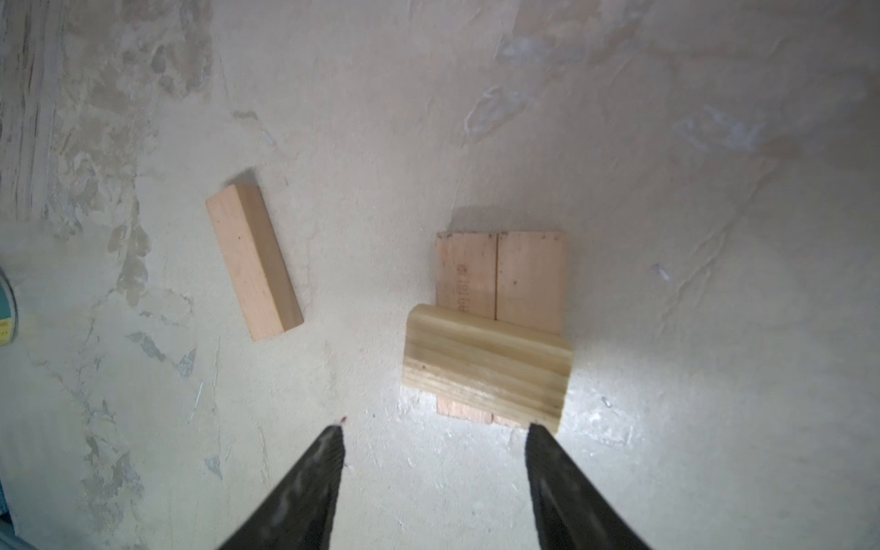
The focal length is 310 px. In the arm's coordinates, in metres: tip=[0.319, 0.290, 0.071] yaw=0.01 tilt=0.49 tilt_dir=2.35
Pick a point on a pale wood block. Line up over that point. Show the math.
Pale wood block: pixel (236, 207)
Spot straight below the gripper: (455, 403)
Gap right in the picture ≈ -0.118 m
Gap up in the picture ≈ 0.072 m
Picture right, in the arm's axes = (cos(yaw), sin(yaw)) = (cos(0.01), sin(0.01)) = (1.000, 0.010)
Picture up, in the arm's axes = (-sin(yaw), cos(yaw)) = (-0.010, 1.000)
Move = gap right × picture right + gap up × picture up = -0.118 × (1.000, 0.010) + 0.072 × (-0.010, 1.000) = (-0.119, 0.071) m
New position = tip + move = (0.319, 0.290) + (-0.119, 0.071) = (0.200, 0.361) m
Distance to move = √((-0.119)² + 0.071²) = 0.139 m
Lined up already (within 0.02 m)? 0.139 ≥ 0.02, so no
